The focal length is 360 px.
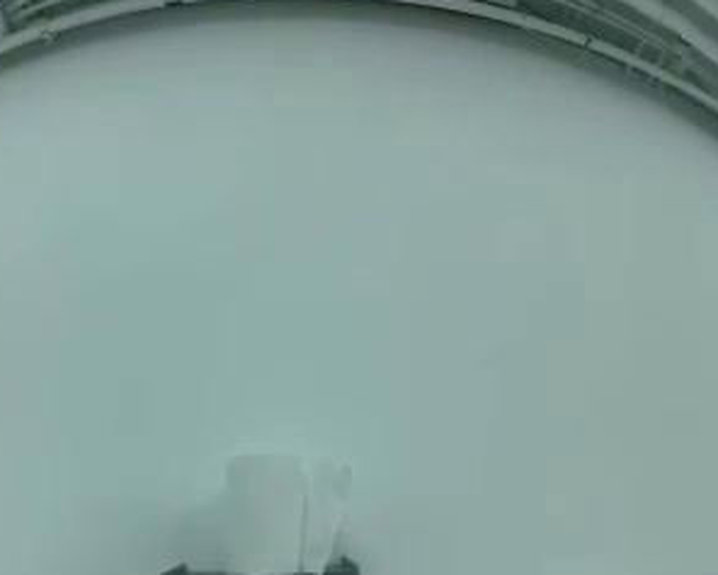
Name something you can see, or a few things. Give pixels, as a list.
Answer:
- roll [275,513]

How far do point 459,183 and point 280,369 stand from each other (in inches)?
18.32

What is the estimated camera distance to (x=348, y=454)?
37.1cm

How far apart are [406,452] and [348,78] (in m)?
0.807

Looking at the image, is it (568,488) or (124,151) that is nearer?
(568,488)

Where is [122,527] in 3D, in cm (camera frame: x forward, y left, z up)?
(27.1, 24.5, -23.8)

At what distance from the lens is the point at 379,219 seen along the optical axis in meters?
0.580

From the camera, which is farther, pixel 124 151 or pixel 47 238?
pixel 124 151

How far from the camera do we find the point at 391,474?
1.208 ft

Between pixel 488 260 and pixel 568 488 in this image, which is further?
pixel 488 260

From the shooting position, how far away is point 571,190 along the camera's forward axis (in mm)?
761

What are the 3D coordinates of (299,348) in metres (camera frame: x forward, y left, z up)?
(0.431, 0.069, -0.070)

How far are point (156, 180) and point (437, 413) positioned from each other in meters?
0.552

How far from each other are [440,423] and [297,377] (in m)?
0.178

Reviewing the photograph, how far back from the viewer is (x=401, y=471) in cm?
37.2

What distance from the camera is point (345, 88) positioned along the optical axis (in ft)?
2.687

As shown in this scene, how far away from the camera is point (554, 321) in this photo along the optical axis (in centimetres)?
54.5

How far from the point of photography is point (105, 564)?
24.4cm
